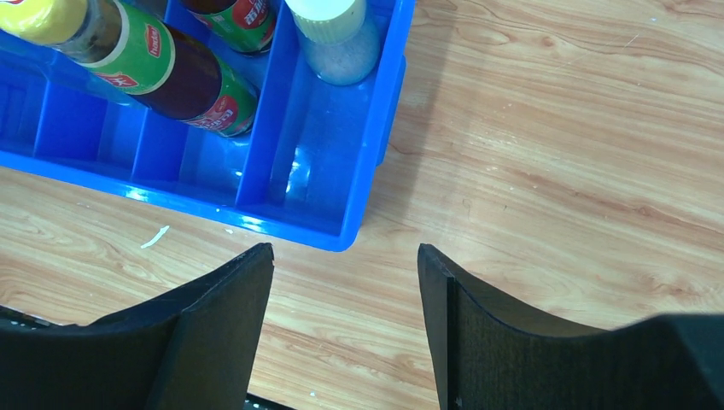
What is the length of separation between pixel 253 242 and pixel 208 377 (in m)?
0.250

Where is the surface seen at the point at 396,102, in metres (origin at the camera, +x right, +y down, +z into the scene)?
(0.026, -0.067, 0.247)

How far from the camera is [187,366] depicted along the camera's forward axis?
7.6 centimetres

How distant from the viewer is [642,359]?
1.39 inches

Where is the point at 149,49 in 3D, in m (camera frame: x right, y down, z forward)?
(-0.101, -0.074, 0.176)

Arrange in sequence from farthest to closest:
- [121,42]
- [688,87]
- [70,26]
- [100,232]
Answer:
[100,232] > [688,87] > [121,42] > [70,26]

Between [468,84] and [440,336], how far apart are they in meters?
0.254

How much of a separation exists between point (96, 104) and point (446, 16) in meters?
0.313

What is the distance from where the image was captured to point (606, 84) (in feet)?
0.979

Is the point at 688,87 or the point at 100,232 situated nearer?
the point at 688,87

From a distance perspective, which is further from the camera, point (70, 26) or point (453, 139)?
point (453, 139)

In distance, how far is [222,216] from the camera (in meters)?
0.241

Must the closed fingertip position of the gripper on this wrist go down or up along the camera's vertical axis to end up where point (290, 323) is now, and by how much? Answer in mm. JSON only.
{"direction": "down", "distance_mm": 88}

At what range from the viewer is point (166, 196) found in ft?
0.797

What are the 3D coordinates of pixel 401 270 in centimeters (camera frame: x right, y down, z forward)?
(3.7, 5.8, 31.8)

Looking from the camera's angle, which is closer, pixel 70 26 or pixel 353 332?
pixel 70 26

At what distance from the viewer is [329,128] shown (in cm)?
31.7

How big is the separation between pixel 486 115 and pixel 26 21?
28.7 centimetres

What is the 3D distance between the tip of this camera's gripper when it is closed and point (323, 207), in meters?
0.173

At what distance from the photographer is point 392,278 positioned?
0.319 m

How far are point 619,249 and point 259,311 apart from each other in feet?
1.001

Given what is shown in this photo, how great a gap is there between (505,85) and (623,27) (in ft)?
0.342

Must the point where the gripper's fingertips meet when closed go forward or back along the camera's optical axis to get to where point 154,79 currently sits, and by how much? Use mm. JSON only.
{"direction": "forward", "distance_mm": 39}

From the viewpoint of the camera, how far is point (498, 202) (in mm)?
309

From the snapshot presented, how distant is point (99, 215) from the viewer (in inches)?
13.41

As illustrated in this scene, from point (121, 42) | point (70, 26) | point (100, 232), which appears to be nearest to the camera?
point (70, 26)

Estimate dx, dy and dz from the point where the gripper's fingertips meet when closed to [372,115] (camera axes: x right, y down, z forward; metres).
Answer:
(0.015, -0.075, 0.084)
